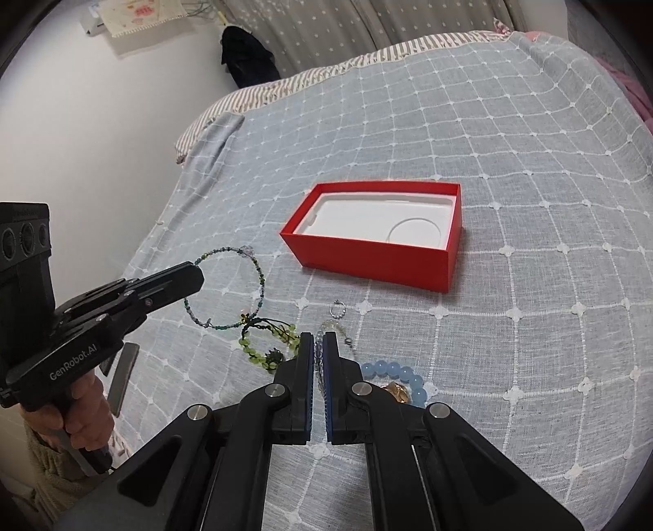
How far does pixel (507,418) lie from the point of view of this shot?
Pixel (507,418) sits about 120 mm away.
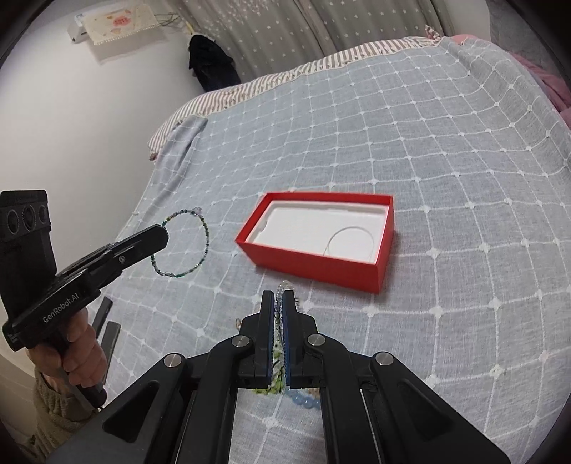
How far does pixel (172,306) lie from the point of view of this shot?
Pixel (172,306) sits about 340 mm away.
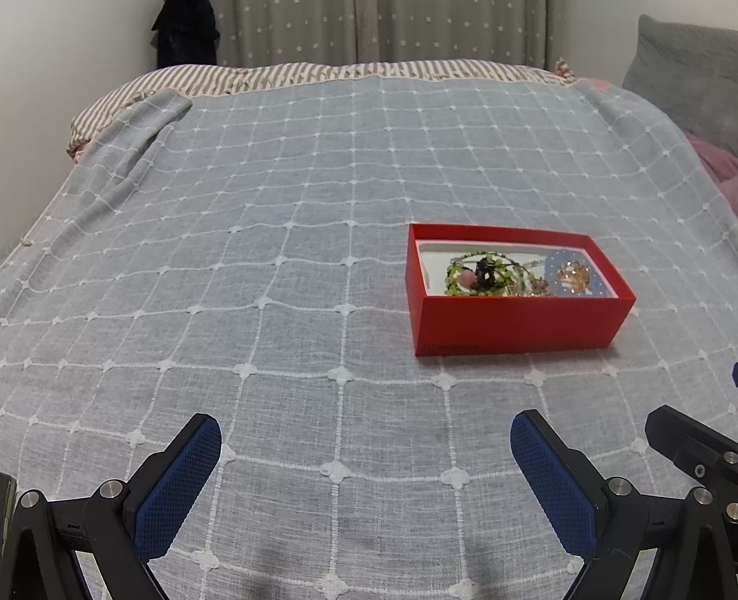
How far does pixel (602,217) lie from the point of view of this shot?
Pixel (602,217) sits about 421 mm away.
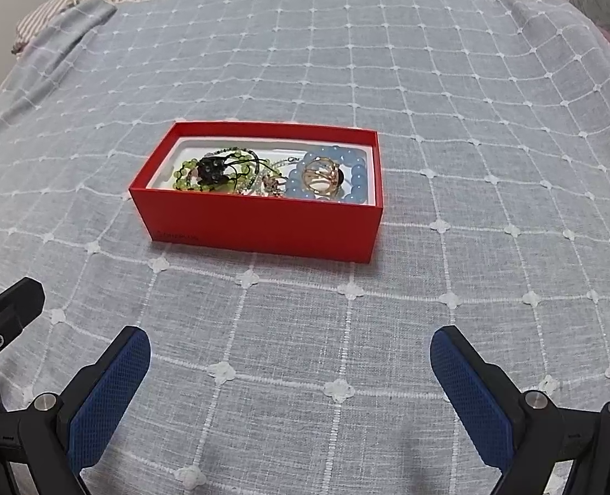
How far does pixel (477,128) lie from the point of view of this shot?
Pixel (477,128) sits about 370 mm away.
